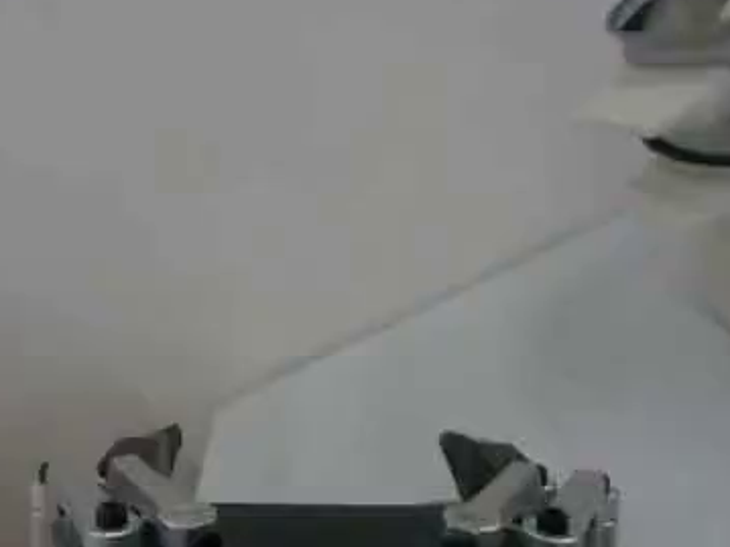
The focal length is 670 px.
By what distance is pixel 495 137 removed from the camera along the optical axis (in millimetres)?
666

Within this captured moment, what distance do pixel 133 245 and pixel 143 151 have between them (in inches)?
3.92

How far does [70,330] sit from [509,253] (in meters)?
0.48

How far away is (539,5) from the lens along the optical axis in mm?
625

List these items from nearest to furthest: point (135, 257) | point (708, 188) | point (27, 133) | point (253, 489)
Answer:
1. point (708, 188)
2. point (253, 489)
3. point (27, 133)
4. point (135, 257)

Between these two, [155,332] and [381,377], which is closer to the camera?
[381,377]

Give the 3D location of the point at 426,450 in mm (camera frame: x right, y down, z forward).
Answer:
(44, 134, 519)

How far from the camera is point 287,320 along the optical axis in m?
0.72

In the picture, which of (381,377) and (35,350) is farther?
(35,350)

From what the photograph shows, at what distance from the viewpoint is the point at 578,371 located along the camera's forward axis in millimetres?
524

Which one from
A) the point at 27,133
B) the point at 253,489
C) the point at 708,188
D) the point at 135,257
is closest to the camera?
the point at 708,188

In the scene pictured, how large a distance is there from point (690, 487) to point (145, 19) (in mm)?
557

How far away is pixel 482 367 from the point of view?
0.58 m

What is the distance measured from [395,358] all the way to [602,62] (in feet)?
1.10

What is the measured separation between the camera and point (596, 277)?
2.044ft

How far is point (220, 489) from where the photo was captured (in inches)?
23.40

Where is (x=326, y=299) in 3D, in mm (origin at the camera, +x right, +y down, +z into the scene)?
(-43, 28, 714)

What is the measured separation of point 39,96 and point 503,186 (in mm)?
460

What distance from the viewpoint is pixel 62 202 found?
65.0 centimetres

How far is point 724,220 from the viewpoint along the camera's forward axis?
0.38m

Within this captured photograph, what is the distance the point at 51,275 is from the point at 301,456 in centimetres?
33.3

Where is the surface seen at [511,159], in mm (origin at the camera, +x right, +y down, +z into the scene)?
(139, -110, 674)

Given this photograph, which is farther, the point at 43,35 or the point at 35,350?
the point at 35,350
